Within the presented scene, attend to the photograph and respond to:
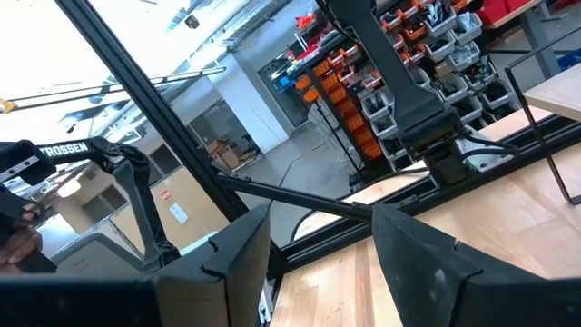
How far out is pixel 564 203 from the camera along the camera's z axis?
13.40 inches

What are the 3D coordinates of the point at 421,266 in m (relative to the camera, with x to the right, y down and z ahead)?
(0.032, 0.025, 0.070)

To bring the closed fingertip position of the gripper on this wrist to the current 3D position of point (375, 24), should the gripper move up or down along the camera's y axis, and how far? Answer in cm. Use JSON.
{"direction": "up", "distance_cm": 24.1}

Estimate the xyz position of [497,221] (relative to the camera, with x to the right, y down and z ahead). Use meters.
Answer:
(0.269, 0.073, 0.378)

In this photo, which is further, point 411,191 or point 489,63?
point 489,63

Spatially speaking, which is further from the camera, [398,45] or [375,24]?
[398,45]

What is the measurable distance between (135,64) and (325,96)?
204.7cm

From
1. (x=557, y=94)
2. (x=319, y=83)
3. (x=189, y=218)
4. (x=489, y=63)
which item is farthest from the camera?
(x=189, y=218)

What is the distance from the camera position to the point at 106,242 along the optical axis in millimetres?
1323

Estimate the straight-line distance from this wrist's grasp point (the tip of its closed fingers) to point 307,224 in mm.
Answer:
588

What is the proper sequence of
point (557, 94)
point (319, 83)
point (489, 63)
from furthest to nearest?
1. point (319, 83)
2. point (489, 63)
3. point (557, 94)

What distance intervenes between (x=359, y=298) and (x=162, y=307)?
1.396ft

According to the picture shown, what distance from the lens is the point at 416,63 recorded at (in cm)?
189.4

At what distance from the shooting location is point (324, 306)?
0.438 meters

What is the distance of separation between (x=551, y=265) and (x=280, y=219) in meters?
3.054

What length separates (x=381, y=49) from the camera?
45.8cm

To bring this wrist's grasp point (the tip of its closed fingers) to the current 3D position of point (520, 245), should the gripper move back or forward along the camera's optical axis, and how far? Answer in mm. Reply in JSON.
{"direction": "forward", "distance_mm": 219}

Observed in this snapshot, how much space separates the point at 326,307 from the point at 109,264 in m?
1.203

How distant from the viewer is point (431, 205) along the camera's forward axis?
47.8 centimetres

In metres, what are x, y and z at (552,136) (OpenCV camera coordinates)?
(0.385, -0.042, 0.426)

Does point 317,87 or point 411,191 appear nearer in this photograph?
point 411,191

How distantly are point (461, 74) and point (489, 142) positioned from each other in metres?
1.676

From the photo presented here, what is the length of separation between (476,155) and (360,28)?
11.00 inches

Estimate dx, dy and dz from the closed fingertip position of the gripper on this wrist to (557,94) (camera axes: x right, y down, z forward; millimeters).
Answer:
(233, -83, 155)

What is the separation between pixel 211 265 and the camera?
0.062 meters

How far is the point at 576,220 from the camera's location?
0.315 meters

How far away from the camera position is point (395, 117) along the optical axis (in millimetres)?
452
